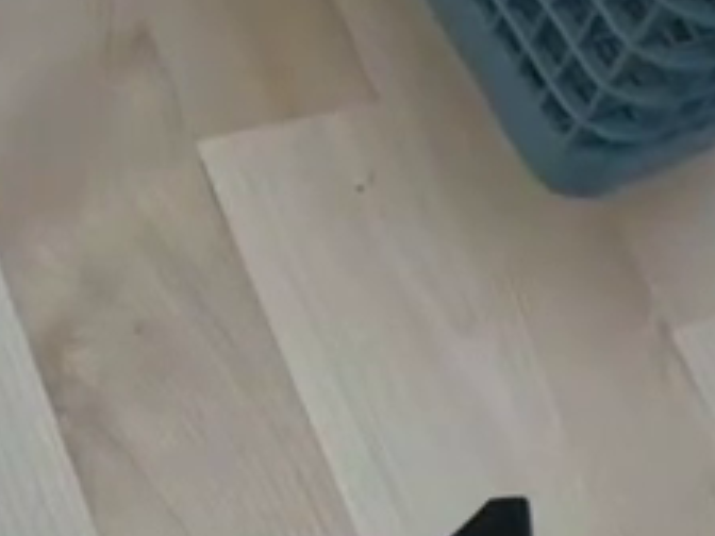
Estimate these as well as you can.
Distance of the spot at (180, 496) from the lens? Use centimetres. Leave out the unit. 21.7
Compare the depth of the spot at (617, 11) and the spot at (17, 14). Which is farther? spot at (17, 14)
Let me know whether the spot at (244, 311) is farther from the camera than 40 centimetres. (yes/no) no
